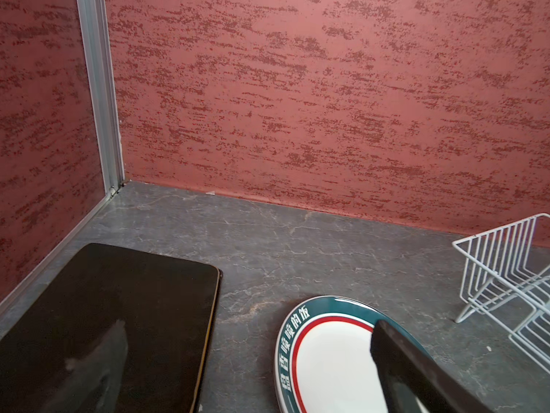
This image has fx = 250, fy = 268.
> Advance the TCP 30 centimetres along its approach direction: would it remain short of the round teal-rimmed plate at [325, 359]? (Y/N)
N.
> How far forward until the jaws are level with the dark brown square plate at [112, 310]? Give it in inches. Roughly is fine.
6
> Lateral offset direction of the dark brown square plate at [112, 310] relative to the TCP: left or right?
left
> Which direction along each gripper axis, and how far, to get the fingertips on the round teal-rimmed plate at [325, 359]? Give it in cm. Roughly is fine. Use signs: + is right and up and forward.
[+10, -22, +13]
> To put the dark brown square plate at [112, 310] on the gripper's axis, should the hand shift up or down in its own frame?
down
